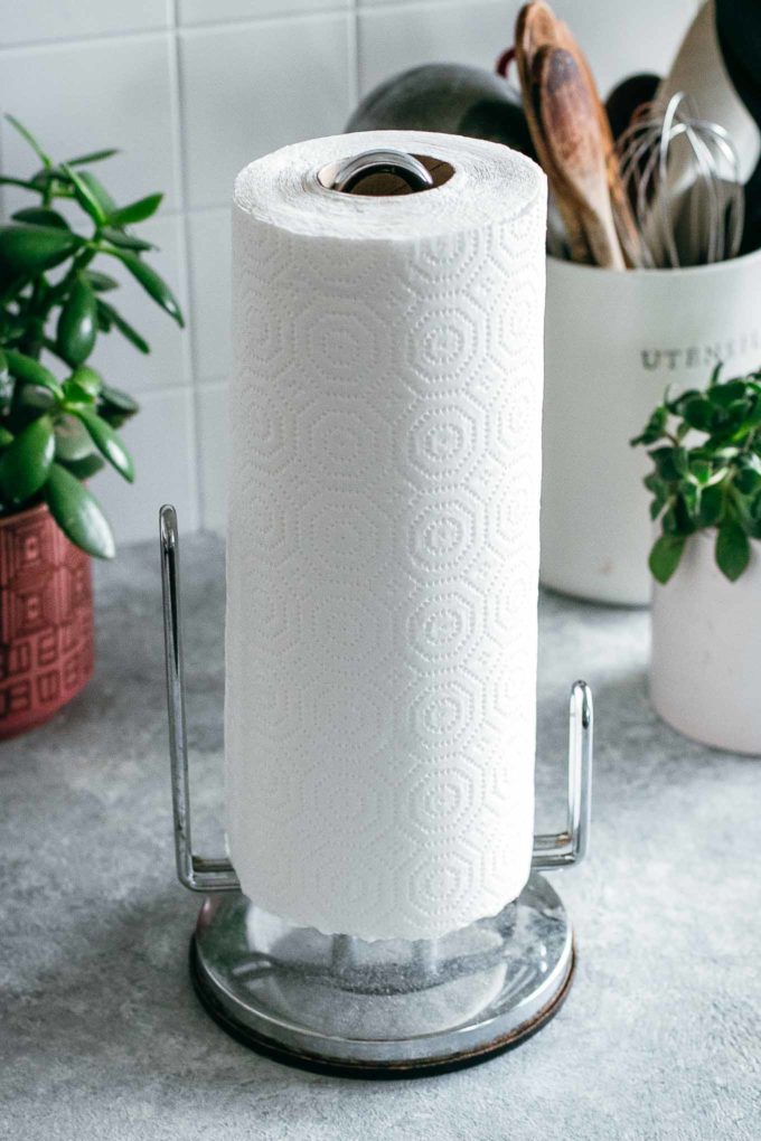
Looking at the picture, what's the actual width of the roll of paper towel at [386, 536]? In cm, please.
11.3 centimetres.
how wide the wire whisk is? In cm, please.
5.8 centimetres.
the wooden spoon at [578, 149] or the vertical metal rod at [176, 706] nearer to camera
The vertical metal rod.
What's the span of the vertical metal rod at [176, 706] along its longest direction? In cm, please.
15.7 centimetres.
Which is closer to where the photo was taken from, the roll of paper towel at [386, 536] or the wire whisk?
The roll of paper towel.
